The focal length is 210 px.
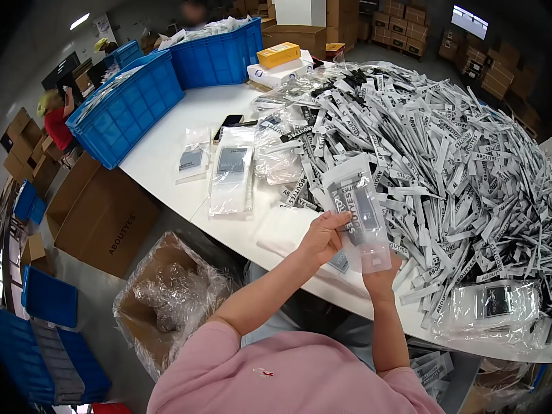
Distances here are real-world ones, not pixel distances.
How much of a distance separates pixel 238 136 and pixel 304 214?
36.2cm

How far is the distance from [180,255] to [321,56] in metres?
2.516

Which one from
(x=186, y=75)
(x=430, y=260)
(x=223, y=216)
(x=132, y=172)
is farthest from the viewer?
(x=186, y=75)

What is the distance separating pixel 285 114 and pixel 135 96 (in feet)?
2.521

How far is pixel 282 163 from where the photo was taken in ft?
1.890

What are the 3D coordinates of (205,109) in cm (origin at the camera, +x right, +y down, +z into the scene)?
(-33.7, -45.7, 88.6)

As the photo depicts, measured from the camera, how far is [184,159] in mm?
705

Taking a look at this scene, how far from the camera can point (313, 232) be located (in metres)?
0.353

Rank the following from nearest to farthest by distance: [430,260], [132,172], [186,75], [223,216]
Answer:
[430,260] < [223,216] < [132,172] < [186,75]

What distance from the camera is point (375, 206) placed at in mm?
311

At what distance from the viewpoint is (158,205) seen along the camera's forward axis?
52.95 inches

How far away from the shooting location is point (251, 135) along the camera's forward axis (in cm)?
68.5

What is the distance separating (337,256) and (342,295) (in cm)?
9.8

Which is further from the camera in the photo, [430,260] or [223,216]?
[223,216]

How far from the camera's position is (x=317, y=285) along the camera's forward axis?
469 millimetres

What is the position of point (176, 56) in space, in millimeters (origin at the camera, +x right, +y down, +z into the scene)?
(-603, -884, 910)

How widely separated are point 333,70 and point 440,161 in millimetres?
678

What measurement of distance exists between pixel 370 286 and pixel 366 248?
71mm

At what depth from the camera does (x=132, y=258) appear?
130.5 centimetres

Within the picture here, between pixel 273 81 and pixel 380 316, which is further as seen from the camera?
pixel 273 81

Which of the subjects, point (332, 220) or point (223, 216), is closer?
point (332, 220)

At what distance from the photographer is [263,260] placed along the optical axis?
1.657 feet

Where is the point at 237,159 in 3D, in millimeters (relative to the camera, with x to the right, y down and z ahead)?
(-119, -144, 630)
